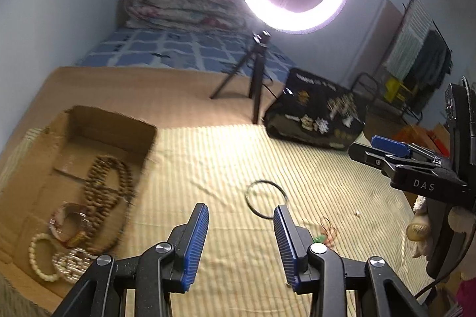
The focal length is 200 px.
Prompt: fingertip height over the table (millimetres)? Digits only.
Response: 131

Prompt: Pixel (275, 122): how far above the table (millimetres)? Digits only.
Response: 37

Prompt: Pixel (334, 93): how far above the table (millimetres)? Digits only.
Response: 129

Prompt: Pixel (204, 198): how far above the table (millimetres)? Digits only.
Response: 0

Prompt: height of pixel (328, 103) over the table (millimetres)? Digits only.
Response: 103

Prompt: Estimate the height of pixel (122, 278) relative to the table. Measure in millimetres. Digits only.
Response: 162

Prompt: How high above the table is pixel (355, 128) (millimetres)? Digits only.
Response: 74

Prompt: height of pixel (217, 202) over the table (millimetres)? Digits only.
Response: 0

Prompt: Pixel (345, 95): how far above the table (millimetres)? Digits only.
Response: 134

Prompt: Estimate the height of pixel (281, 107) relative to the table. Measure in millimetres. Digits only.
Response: 70

